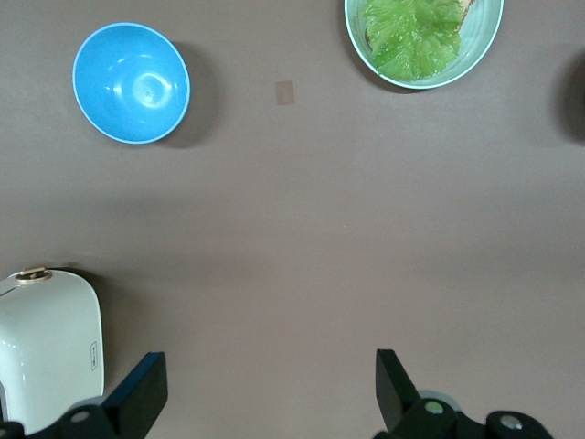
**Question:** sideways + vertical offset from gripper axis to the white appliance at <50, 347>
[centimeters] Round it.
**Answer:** left 27 cm / down 10 cm

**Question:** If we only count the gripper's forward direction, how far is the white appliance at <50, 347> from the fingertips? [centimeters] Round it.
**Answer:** 23 cm

